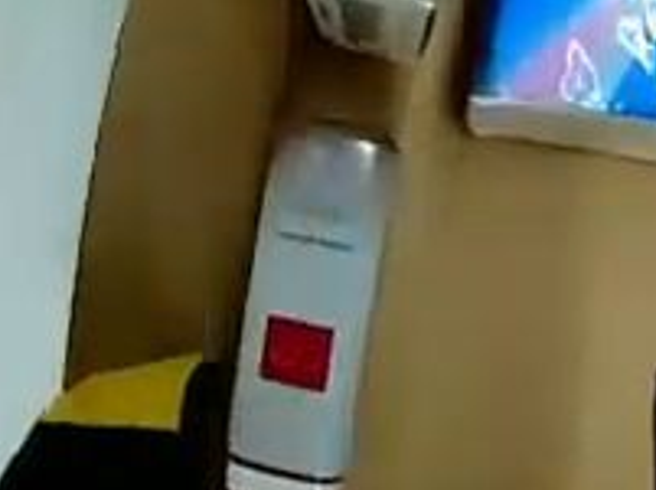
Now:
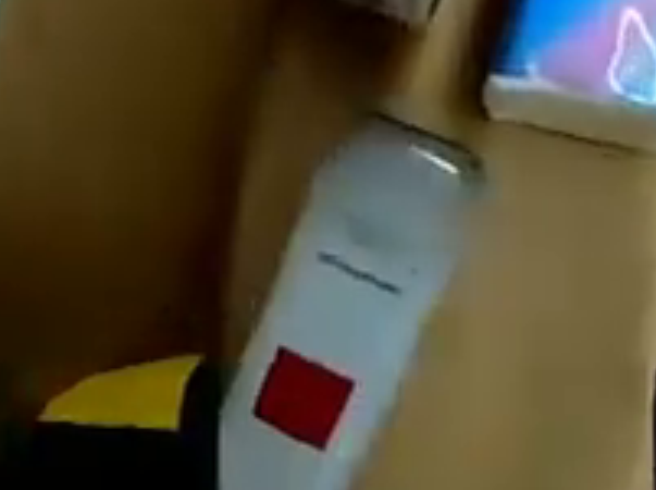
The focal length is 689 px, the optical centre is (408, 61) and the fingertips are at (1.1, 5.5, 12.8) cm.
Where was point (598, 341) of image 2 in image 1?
[560, 310]
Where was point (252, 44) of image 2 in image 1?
[277, 89]
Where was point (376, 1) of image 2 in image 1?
[376, 46]
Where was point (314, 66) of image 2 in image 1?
[326, 102]
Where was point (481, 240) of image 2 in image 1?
[464, 233]
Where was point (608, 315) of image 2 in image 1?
[568, 288]
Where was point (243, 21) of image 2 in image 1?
[278, 64]
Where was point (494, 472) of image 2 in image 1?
[475, 423]
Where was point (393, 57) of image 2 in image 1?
[390, 89]
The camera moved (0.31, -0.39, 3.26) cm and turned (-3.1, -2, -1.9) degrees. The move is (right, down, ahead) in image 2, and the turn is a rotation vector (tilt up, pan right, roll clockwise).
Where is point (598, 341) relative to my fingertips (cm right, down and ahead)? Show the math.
Match in image 1: (560, 310)
Lens distortion: too large to triangulate
Depth ≈ 13.8 cm
Right of the camera ≈ 4.2 cm
Down from the camera ≈ 6.1 cm
Offset = (right, down, depth) - fingertips = (4.2, 6.1, 13.8) - (1.1, 5.5, 12.8) = (3.1, 0.6, 1.0) cm
Between the fingers? maybe
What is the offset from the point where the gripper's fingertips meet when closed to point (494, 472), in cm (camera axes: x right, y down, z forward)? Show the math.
Match in image 1: (475, 423)
Lens distortion: too large to triangulate
Depth ≈ 13.4 cm
Right of the camera ≈ 1.9 cm
Down from the camera ≈ 9.2 cm
Offset = (right, down, depth) - fingertips = (1.9, 9.2, 13.4) - (1.1, 5.5, 12.8) = (0.8, 3.7, 0.6) cm
Between the fingers? no
